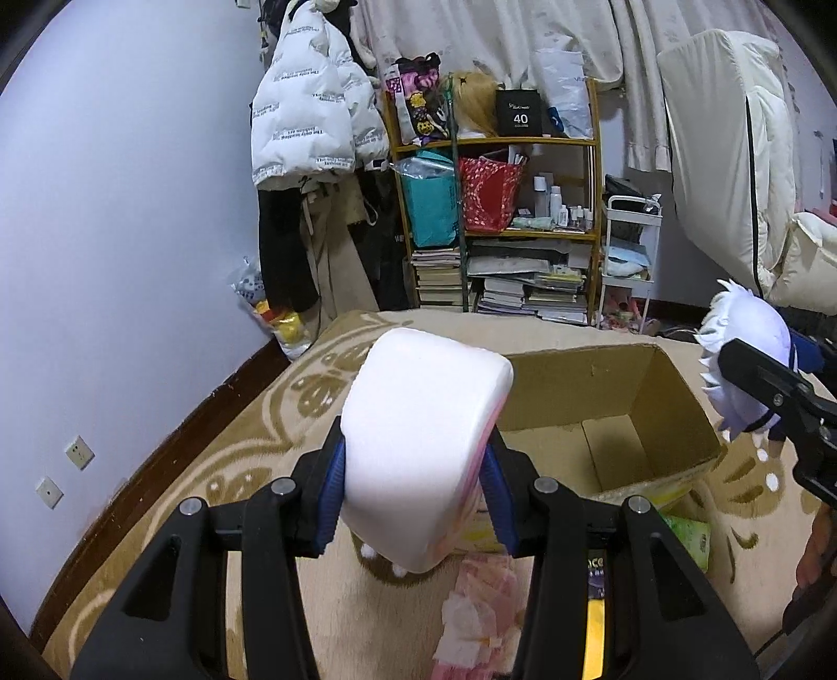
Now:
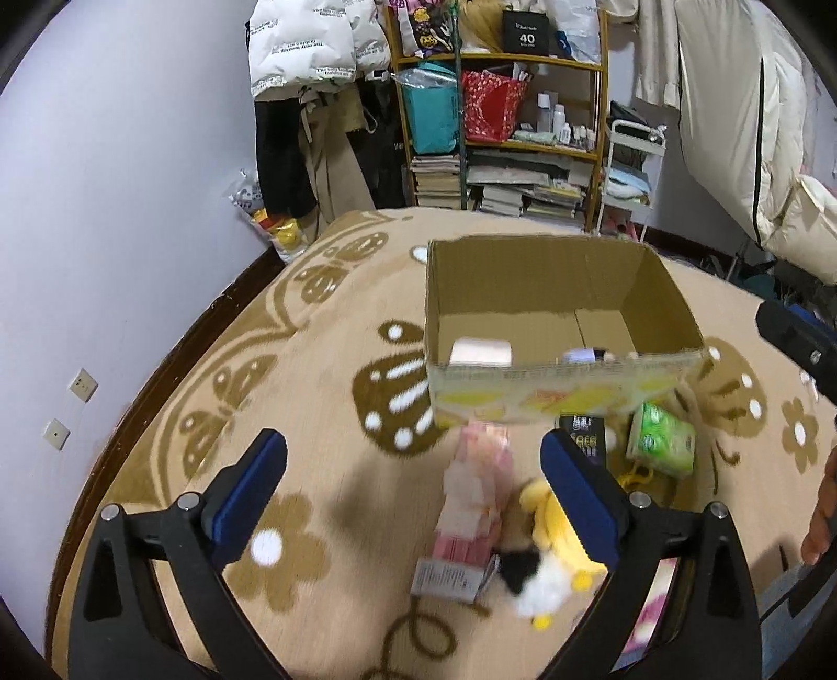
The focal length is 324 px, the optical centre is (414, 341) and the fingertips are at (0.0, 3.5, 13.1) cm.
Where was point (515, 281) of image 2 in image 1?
[517, 400]
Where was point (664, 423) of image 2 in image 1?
[677, 529]
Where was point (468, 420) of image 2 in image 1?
[468, 551]
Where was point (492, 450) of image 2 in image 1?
[493, 580]
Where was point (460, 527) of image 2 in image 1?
[459, 656]
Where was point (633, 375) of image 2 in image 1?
[644, 498]
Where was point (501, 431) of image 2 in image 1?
[504, 561]
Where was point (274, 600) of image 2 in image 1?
out of view
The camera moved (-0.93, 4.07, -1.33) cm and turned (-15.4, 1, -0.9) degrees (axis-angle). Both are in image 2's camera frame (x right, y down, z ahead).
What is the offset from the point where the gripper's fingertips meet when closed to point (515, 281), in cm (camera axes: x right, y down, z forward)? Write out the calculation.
Same point in image 1: (517, 400)
Lens distortion: too large to triangulate
Depth by eye ≈ 33.1 cm
Right of the camera ≈ 10.8 cm
Down from the camera ≈ -6.4 cm
Offset = (right, down, depth) - fingertips = (10.8, -6.4, 33.1) - (0.0, 3.5, 13.1) = (10.8, -9.9, 20.0) cm
Between the fingers? no
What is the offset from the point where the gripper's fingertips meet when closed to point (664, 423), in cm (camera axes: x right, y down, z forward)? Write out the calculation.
Same point in image 1: (677, 529)
Lens distortion: too large to triangulate
Depth by eye ≈ 23.3 cm
Right of the camera ≈ 24.0 cm
Down from the camera ≈ 8.0 cm
Offset = (right, down, depth) - fingertips = (24.0, 8.0, 23.3) - (0.0, 3.5, 13.1) = (24.0, 4.5, 10.2) cm
Between the fingers? no
